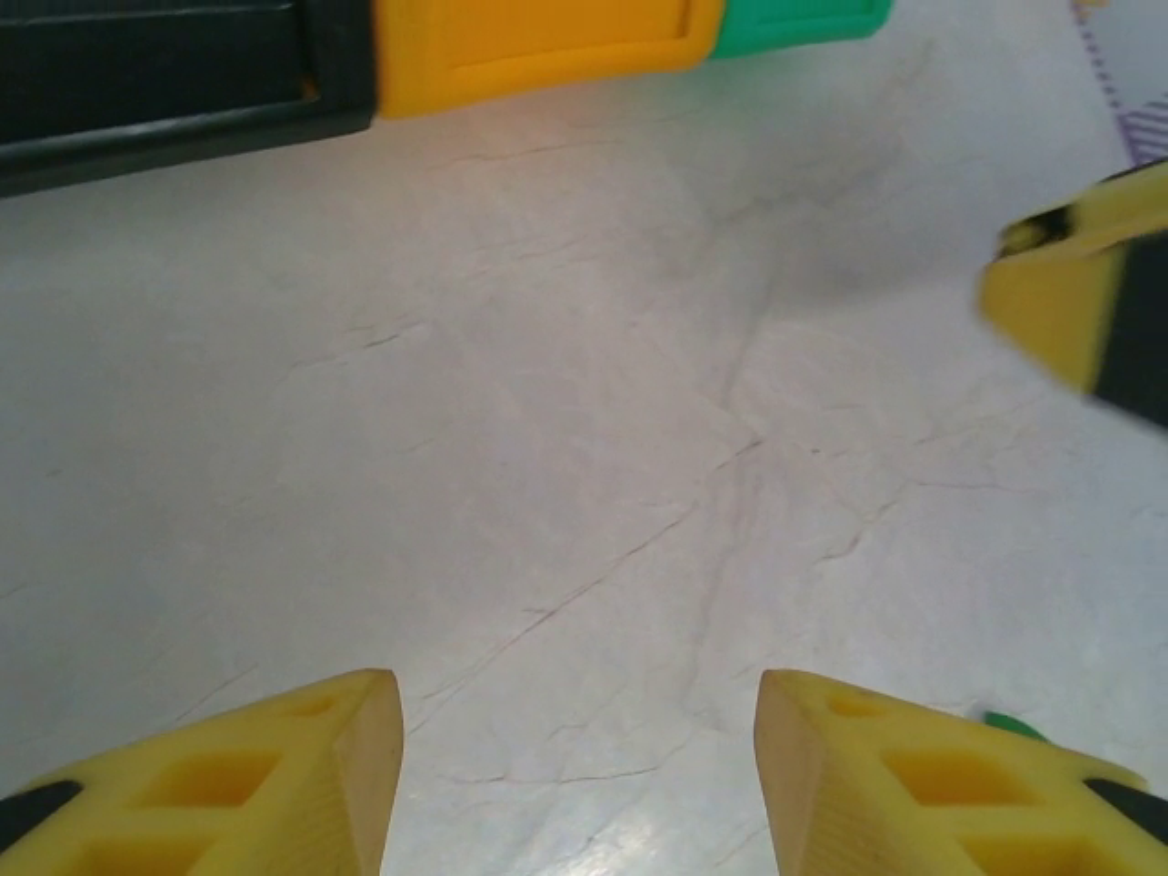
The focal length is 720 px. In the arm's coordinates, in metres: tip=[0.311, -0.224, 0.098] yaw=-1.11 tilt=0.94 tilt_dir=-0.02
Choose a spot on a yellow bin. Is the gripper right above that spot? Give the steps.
Yellow bin: at (451, 53)
Where the gripper would land: (383, 706)
Offset right in the image ≈ -0.012 m, ignoring height (the point only appears right of the landing spot because of the viewpoint)
Offset up in the image ≈ 0.138 m
Image right, in the arm's axes = (cos(yaw), sin(yaw)) = (cos(-1.11), sin(-1.11)) = (0.445, -0.896)
Image up, in the arm's axes = (-sin(yaw), cos(yaw)) = (0.896, 0.445)
Move = offset right × image right + offset up × image up = -0.012 × (0.445, -0.896) + 0.138 × (0.896, 0.445) = (0.118, 0.072) m
New position = tip + move = (0.311, -0.224) + (0.118, 0.072) = (0.429, -0.152) m
Distance to move = √(0.118² + 0.072²) = 0.138 m
Lined up (within 0.02 m)? 0.138 ≥ 0.02, so no
